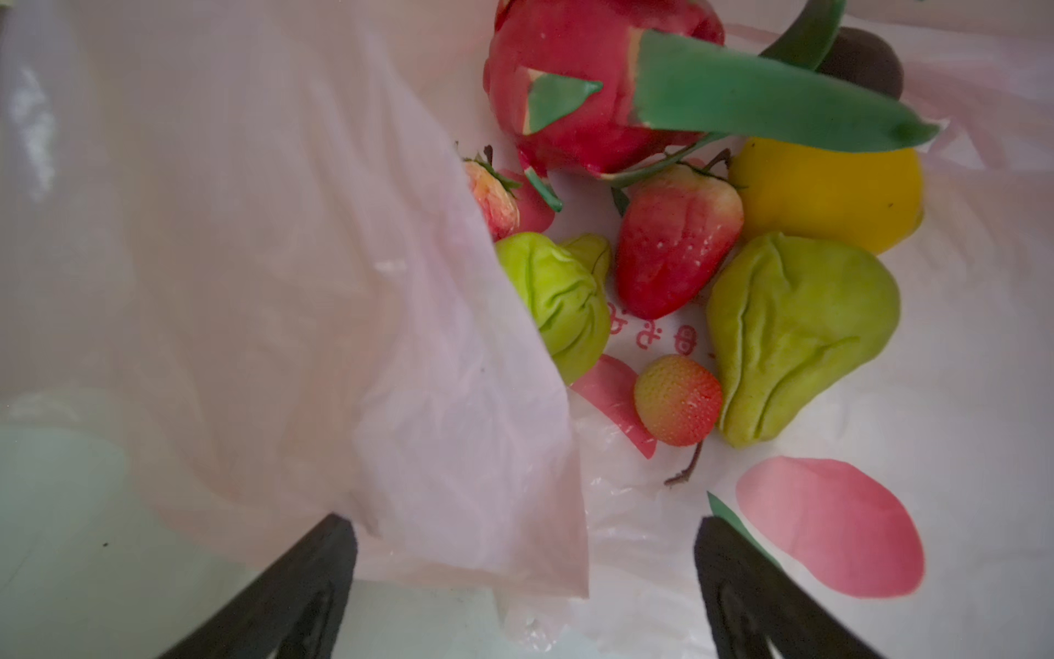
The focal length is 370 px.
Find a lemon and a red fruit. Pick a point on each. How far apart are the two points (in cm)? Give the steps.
Lemon: at (814, 193), depth ≈ 16.6 cm
Red fruit: at (682, 223), depth ≈ 17.5 cm
Gap across the image ≈ 5.7 cm
Depth gap = 17.5 - 16.6 = 0.9 cm
Total distance = sqrt(gap across the image^2 + depth gap^2) = sqrt(5.7^2 + 0.9^2) = 5.8 cm
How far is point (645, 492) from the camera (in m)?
0.177
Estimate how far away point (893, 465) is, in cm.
17.5
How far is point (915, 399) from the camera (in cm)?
18.4
